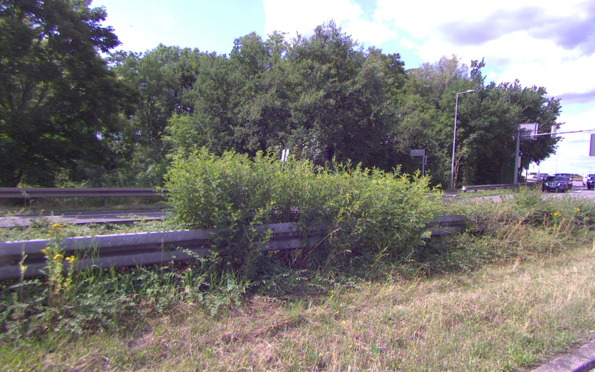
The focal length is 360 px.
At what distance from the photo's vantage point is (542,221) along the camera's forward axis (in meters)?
7.02

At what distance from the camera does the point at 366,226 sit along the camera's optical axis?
4615mm

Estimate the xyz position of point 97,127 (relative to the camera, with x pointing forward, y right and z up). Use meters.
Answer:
(15.48, -8.89, 2.49)

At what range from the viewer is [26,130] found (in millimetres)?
13584

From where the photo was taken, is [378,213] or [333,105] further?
[333,105]

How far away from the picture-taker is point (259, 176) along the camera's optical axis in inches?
153

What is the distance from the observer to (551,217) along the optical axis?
6.98m

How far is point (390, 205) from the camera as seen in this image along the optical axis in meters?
4.84

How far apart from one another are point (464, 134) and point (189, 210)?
1457 inches

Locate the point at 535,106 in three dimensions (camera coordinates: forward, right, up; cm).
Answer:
(4216, 2768, 893)

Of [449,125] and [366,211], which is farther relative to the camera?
[449,125]

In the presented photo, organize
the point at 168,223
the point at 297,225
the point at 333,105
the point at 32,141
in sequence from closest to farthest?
the point at 168,223, the point at 297,225, the point at 32,141, the point at 333,105

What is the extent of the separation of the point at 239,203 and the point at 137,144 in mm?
39604

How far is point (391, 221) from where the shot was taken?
15.4 ft

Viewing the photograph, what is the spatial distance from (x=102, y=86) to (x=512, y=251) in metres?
14.2

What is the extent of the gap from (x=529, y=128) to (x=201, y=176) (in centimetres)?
4144

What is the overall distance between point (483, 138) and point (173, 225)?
36.9m

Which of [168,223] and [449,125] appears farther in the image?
[449,125]

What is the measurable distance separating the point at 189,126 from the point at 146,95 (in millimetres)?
15046

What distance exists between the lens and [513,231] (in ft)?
20.6

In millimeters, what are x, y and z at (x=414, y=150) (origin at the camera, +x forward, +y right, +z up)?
(26159, 8511, 2515)

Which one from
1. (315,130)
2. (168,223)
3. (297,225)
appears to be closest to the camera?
(168,223)

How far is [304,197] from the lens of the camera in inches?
165
